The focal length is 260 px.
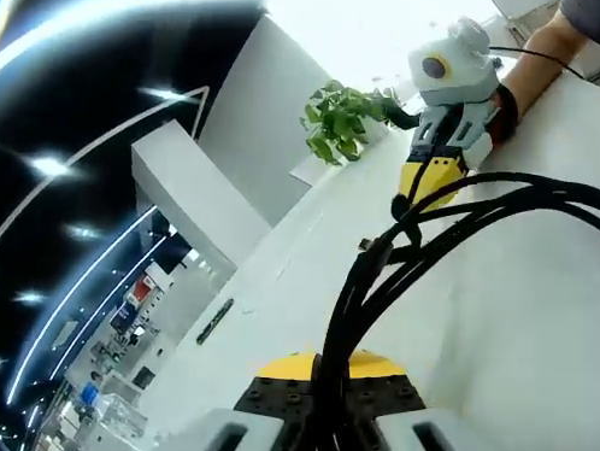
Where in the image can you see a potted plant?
[341, 121]

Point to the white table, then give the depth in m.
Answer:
[515, 333], 0.080 m

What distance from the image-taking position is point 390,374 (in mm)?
76

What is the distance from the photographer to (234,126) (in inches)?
133.92

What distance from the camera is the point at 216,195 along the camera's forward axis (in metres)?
2.91

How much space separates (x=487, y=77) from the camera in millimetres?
143

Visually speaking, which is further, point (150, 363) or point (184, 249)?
point (184, 249)

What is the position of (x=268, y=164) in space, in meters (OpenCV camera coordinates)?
(-0.461, -0.852, 3.504)

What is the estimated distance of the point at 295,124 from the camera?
2870 mm

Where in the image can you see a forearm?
[540, 42]

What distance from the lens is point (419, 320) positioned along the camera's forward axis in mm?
142

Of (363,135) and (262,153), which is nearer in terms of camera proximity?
(363,135)

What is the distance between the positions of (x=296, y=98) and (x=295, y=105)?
9.3cm

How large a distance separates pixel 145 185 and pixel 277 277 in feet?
10.55

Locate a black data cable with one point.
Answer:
(503, 193)

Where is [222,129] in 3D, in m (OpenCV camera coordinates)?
(-1.222, -1.453, 3.590)

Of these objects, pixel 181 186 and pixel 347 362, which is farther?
pixel 181 186

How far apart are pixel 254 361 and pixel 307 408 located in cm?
24.3

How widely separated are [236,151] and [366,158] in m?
3.25

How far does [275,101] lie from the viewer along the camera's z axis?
110.89 inches

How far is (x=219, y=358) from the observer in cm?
36.6
